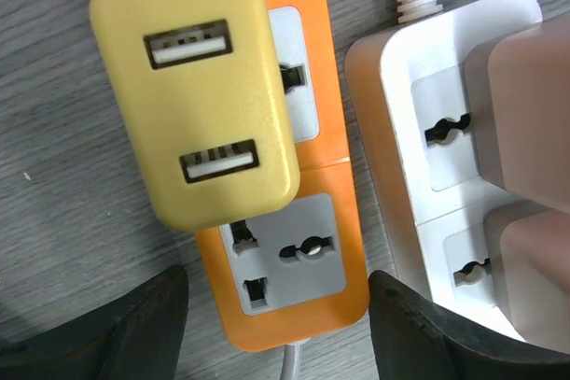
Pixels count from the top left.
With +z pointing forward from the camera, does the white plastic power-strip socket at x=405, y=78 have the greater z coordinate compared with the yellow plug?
yes

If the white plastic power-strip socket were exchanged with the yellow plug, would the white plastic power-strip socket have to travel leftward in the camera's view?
yes

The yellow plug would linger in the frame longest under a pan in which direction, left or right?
left

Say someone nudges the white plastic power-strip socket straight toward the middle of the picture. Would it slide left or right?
left

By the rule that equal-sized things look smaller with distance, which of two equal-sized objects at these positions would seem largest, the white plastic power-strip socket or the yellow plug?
the yellow plug

